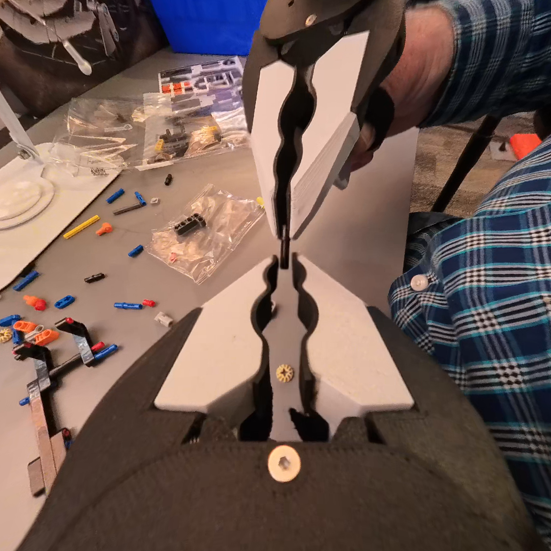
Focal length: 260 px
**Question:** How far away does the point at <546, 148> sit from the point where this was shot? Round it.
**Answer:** About 0.14 m

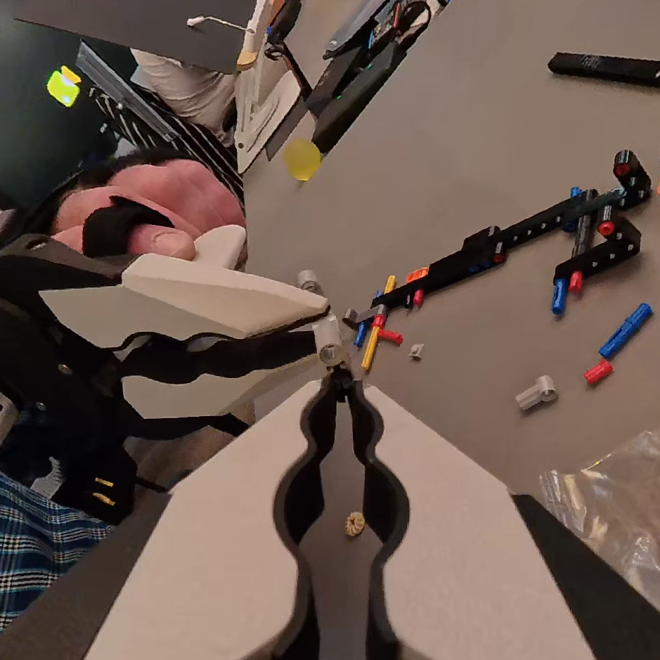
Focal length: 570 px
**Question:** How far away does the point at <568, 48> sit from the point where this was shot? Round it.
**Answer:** About 0.38 m

